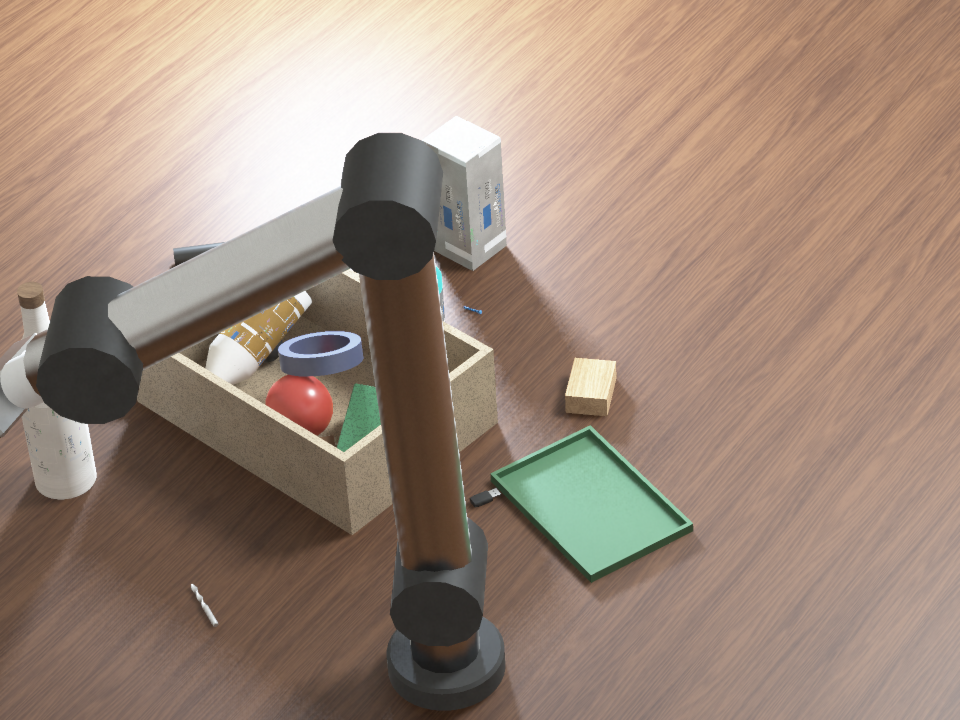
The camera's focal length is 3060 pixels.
Along the viewing direction, how far away is the bottle at <253, 340>?
Answer:
about 382 centimeters
Need depth of the spot at <870, 477> from the camera.
Answer:
about 370 centimeters
How far does the tray at <591, 503> lie from the point of view of this shot?
Answer:
about 368 centimeters
Estimate the distance between the camera and the spot at <633, 541>.
Answer:
about 363 centimeters
dist the tray at <591, 503> to the bottle at <253, 340>?
Answer:
about 48 centimeters
How do the spot at <69, 305> and the spot at <383, 482> compare, which is closer to the camera?
Answer:
the spot at <69, 305>
Checking: how far is the spot at <402, 679> from my camera right now?
Answer:
about 344 centimeters
How far into the scene is the spot at <473, 206>, counting from the camera?
Answer:
about 397 centimeters
